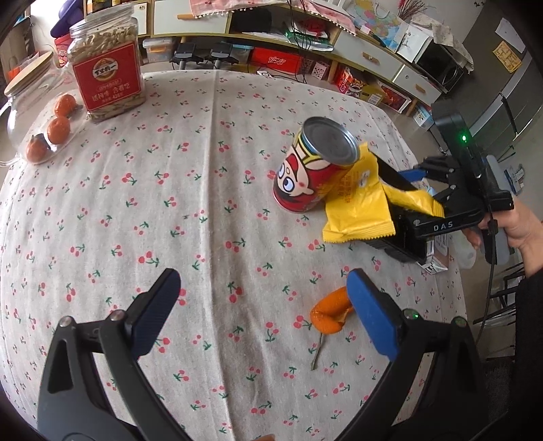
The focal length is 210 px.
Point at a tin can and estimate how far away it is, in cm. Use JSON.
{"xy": [323, 152], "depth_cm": 13.9}
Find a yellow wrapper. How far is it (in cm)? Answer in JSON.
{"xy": [357, 206], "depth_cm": 17.9}
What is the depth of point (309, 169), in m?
0.152
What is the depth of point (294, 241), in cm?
19.6
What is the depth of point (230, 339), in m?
0.141
